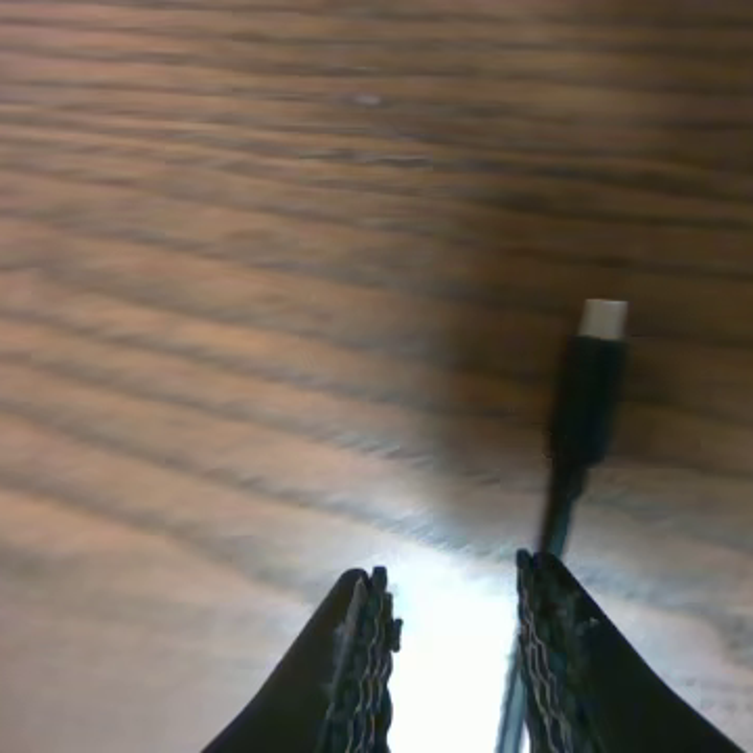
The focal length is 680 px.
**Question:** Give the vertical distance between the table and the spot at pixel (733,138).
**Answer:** It's 0.0 cm up.

